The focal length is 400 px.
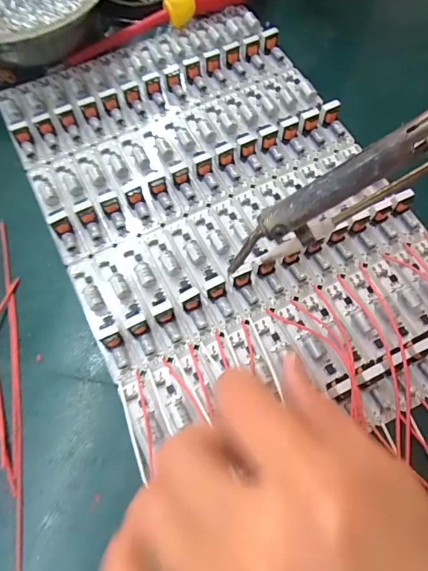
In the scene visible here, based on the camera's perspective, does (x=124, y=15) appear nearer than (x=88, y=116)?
No

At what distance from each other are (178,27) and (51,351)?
0.841 ft

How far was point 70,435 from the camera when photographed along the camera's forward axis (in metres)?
0.19

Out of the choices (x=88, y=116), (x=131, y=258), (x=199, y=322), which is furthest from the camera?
(x=88, y=116)

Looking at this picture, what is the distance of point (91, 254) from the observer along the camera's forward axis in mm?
234

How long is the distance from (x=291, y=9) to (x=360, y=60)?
0.07 metres

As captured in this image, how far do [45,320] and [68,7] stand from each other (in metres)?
0.23

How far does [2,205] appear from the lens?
0.25 metres

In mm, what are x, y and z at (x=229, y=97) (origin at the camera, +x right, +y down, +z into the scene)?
(10, -126, 284)

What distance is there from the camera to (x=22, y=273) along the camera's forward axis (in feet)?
0.76

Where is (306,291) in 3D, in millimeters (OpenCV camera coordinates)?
(50, 4, 221)

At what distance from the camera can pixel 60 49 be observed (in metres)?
0.30

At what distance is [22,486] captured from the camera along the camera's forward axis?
0.593 ft

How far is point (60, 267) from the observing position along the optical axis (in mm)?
230

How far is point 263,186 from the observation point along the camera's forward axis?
251mm

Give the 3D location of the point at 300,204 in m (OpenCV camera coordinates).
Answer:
(0.034, -0.031, 0.162)

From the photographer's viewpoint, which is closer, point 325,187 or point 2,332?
point 325,187

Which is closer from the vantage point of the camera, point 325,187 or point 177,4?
point 325,187

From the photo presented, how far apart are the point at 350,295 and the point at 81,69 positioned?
0.25 meters

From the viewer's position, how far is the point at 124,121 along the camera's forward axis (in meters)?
0.28

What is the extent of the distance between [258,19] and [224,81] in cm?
6.6

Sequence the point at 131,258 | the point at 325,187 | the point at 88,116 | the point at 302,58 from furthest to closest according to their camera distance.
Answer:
the point at 302,58 → the point at 88,116 → the point at 131,258 → the point at 325,187

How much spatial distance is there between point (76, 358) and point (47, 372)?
0.02 metres
